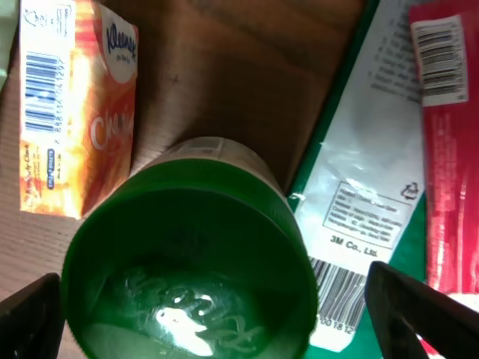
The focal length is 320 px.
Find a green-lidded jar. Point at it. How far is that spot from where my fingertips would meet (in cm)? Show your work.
Where the fingertips would meet: pixel (206, 296), depth ≈ 9.5 cm
Green-lidded jar: pixel (189, 285), depth ≈ 8.0 cm
Forward = object depth - fingertip depth = 8.0 - 9.5 = -1.5 cm
Right of the fingertips ≈ -0.4 cm
Down from the fingertips ≈ -0.8 cm
Straight-line distance = √(forward² + right² + down²) = √((-1.5)² + (-0.4)² + (-0.8)²) = 1.7 cm
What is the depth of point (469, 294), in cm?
13.8
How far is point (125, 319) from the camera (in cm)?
8.4
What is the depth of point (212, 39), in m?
0.144
